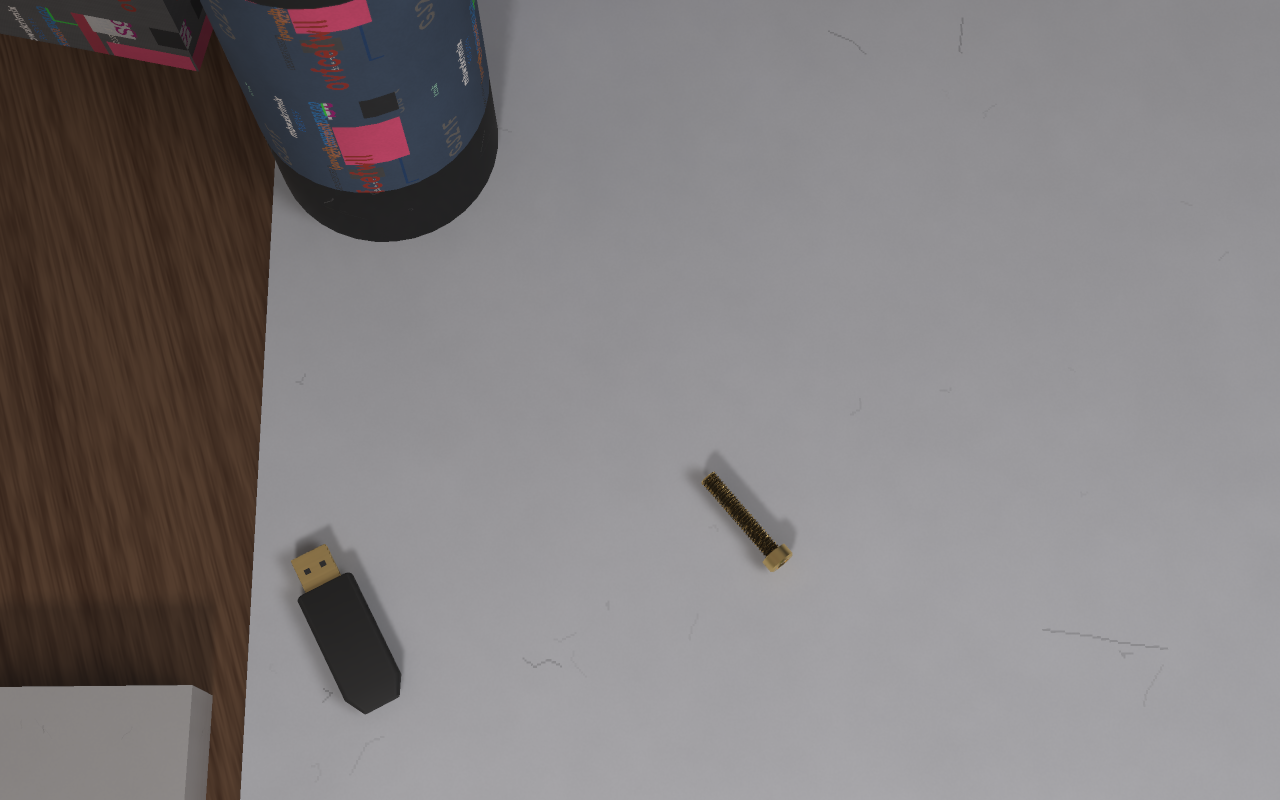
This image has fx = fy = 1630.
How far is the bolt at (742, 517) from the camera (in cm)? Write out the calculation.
True span: about 3.7 cm
Endpoints: (707, 476), (783, 564)
Apparent span = sqrt((783 - 707)^2 + (564 - 476)^2) = 116 px
Depth = focal length * true span / apparent span = 1630 * 3.7 / 116 = 52.0 cm
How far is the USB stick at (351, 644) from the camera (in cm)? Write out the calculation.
True span: about 5.4 cm
Endpoints: (307, 552), (381, 705)
Apparent span = sqrt((381 - 307)^2 + (705 - 552)^2) = 170 px
Depth = focal length * true span / apparent span = 1630 * 5.4 / 170 = 51.8 cm
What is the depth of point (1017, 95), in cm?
57.2
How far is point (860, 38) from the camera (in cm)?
57.8
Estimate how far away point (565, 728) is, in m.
0.51
